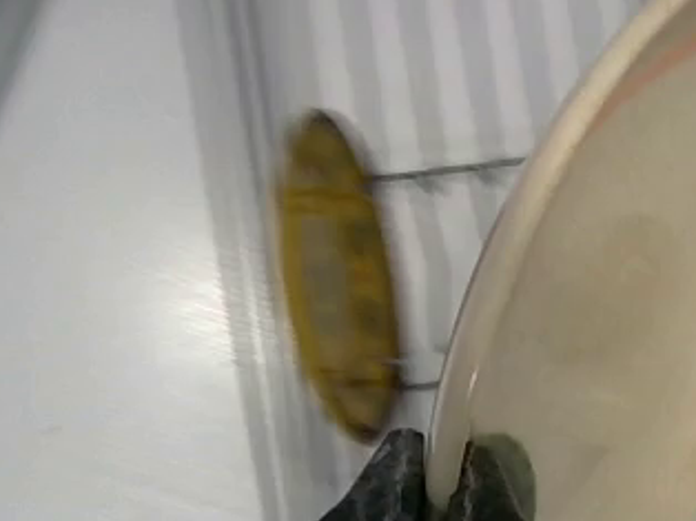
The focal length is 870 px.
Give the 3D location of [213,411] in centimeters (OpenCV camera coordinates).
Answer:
(-6.9, 8.0, 46.6)

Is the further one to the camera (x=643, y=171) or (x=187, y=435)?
(x=187, y=435)

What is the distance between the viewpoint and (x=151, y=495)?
1.516ft

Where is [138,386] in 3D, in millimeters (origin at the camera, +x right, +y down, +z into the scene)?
(-108, 67, 469)

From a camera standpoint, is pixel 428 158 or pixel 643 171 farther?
pixel 428 158

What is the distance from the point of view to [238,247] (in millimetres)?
476

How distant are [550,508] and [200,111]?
0.35m

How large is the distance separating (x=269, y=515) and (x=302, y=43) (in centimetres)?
25.1

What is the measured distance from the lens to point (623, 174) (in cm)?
17.2

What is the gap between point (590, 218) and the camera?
17.2 centimetres

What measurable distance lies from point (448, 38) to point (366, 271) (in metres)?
0.14

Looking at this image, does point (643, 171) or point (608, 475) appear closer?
point (643, 171)

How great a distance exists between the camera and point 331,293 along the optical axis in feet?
1.29

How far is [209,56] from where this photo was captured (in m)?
0.49

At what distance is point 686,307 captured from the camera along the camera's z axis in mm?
201

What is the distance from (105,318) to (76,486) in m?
0.09

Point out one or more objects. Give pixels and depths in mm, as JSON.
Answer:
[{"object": "cream plate", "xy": [657, 264], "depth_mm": 191}]

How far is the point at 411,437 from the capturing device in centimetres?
13.9
